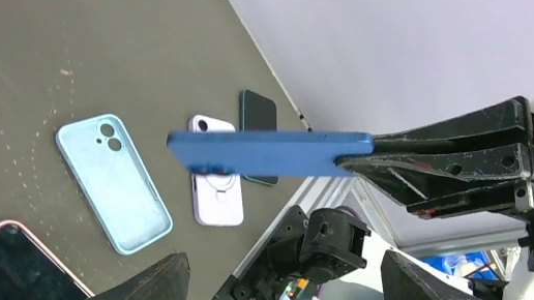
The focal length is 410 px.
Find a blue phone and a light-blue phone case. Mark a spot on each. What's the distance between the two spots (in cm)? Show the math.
Blue phone: pixel (246, 152), depth ≈ 29.1 cm
Light-blue phone case: pixel (113, 178), depth ≈ 45.0 cm
Difference across the image ≈ 16.3 cm
Depth difference = 45.0 - 29.1 = 15.9 cm
Distance = √(difference across the image² + depth difference²) = √(16.3² + 15.9²) = 22.8 cm
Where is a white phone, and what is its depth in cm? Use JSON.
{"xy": [216, 193], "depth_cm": 54.3}
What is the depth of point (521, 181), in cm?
26.3
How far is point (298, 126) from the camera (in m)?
0.72
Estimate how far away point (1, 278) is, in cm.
34.9
